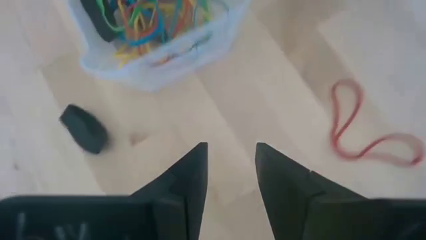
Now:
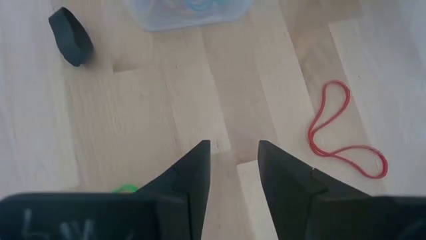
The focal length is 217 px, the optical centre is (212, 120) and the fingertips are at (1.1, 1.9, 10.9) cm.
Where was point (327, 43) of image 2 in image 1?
[321, 46]
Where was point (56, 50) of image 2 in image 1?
[75, 145]
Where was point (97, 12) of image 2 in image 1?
[98, 93]
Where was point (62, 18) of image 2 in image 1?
[71, 115]
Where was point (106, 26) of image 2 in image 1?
[110, 104]
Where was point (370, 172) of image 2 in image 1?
[406, 159]
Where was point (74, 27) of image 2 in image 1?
[84, 120]
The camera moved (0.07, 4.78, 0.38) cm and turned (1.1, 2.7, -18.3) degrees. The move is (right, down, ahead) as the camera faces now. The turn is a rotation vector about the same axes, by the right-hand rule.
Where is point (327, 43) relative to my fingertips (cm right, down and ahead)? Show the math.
In image 1: (321, 46)
Lens distortion: small
With the camera's turn undone = (321, 46) rotated by (-1.1, -2.7, 18.3) degrees = (325, 87)
Disparity in y = 87 - 43 = 44 px
Pixels from centre = 87 - 120 = -33 px
Depth = (focal length * move down - pixels from centre * move ahead) / disparity = (217 * 4.78 - (-33) * 0.38) / 44 = (1037.26 - (-12.54)) / 44 = 1049.8 / 44 = 23.9 cm
Right of the camera = (x - centre x) * depth / focal length = (327 - 212) * 23.9 / 217 = 12.7 cm
Down from the camera = (y - centre y) * depth / focal length = (43 - 120) * 23.9 / 217 = -8.5 cm
From the fingertips = (right, down, depth) - fingertips = (12.7, -8.5, 23.9) - (1.1, 1.9, 10.9) = (11.6, -10.4, 13.0) cm
Between the fingers? no
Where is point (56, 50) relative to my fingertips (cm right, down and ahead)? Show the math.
In image 1: (75, 145)
Lens distortion: small
With the camera's turn undone = (75, 145) rotated by (-1.1, -2.7, 18.3) degrees = (59, 103)
Disparity in y = 103 - 50 = 53 px
Pixels from centre = 103 - 120 = -17 px
Depth = (focal length * move down - pixels from centre * move ahead) / disparity = (217 * 4.78 - (-17) * 0.38) / 53 = (1037.26 - (-6.46)) / 53 = 1043.72 / 53 = 19.7 cm
Right of the camera ≈ -14.3 cm
Down from the camera ≈ -6.4 cm
From the fingertips = (right, down, depth) - fingertips = (-14.3, -6.4, 19.7) - (1.1, 1.9, 10.9) = (-15.4, -8.3, 8.8) cm
Between the fingers? no
